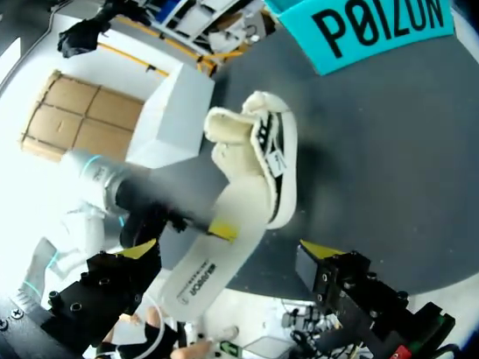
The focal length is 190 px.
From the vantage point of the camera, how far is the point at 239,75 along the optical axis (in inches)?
19.64

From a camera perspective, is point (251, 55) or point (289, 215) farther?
point (251, 55)

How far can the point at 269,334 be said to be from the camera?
81.6 centimetres

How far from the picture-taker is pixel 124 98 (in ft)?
4.603

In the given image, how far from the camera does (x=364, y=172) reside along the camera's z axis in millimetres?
219

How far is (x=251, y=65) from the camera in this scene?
18.53 inches

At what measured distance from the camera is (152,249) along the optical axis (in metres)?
0.096

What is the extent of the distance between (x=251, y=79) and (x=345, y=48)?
0.281 metres

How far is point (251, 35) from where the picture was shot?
139.0cm

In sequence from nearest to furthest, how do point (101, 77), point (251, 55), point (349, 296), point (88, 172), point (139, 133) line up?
1. point (349, 296)
2. point (88, 172)
3. point (251, 55)
4. point (139, 133)
5. point (101, 77)

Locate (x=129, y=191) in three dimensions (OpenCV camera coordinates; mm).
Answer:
(-163, 19, 240)

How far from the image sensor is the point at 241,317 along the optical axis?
3.490 ft

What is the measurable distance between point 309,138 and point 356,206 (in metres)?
0.140

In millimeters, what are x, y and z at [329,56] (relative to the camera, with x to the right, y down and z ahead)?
(164, -219, 250)

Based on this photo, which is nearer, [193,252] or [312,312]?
[193,252]

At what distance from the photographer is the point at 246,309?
1.060 meters

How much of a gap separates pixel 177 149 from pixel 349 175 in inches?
16.90

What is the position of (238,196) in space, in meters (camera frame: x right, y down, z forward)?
(-0.001, 0.024, 0.275)

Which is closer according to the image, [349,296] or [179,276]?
[349,296]

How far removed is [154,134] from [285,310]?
102.8cm

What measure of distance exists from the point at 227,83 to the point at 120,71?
1.787 m

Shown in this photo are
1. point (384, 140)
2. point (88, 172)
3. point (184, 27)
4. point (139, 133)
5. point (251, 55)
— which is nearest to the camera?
point (384, 140)

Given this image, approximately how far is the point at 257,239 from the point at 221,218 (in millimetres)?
60
